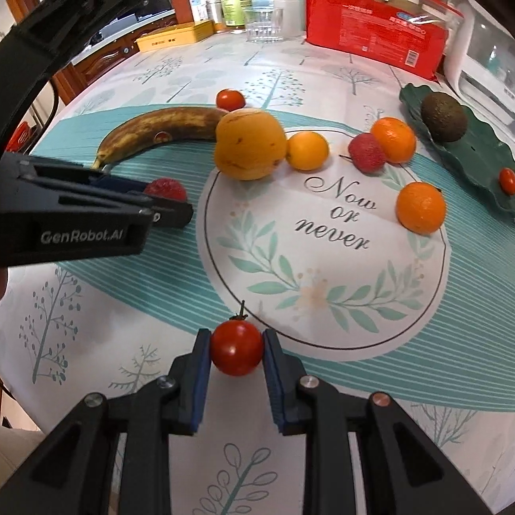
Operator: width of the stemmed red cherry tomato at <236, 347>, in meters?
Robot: 0.027 meters
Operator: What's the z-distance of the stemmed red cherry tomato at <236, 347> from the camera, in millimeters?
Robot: 106 millimeters
